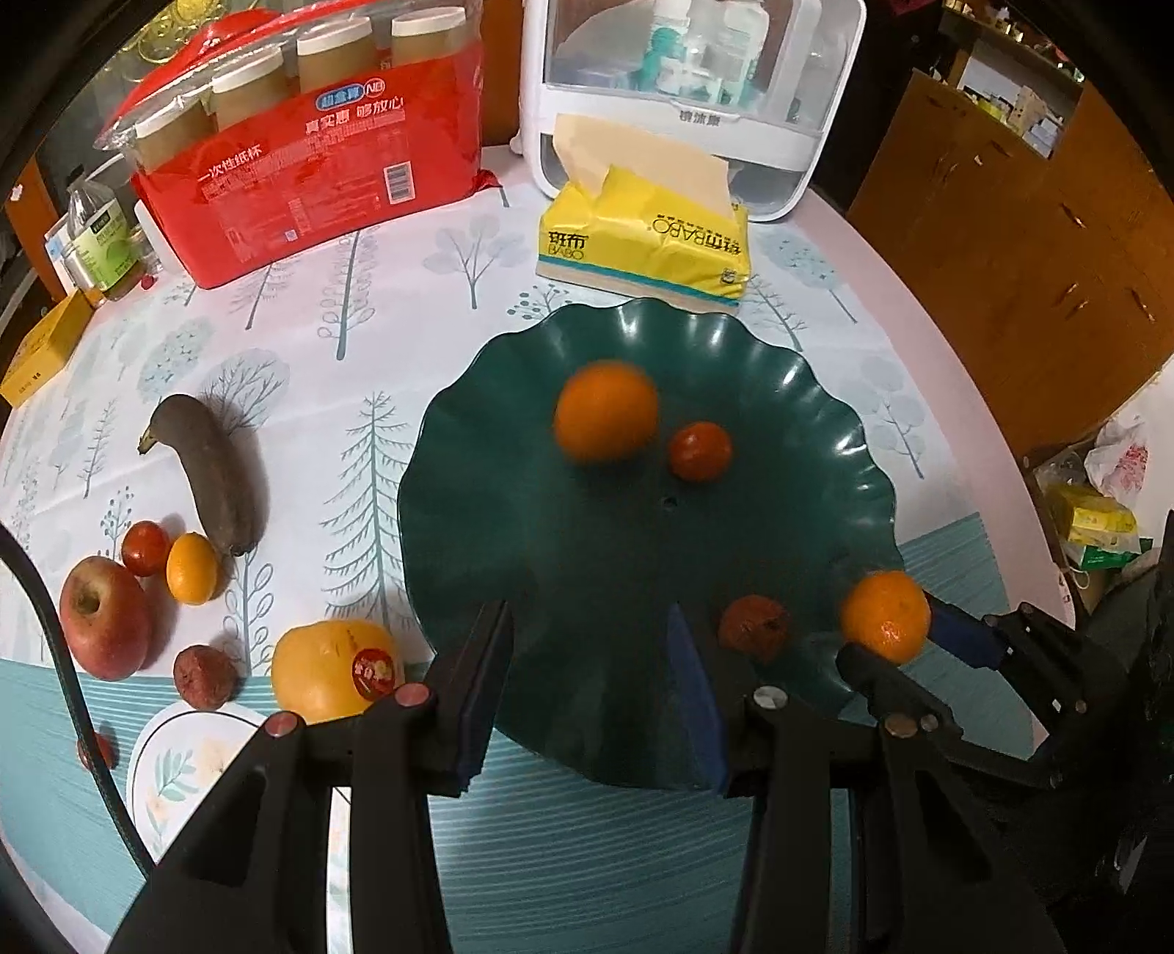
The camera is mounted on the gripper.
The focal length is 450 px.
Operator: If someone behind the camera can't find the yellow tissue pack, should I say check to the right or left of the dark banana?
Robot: right
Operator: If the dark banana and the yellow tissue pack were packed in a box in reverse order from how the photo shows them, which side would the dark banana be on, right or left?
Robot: right
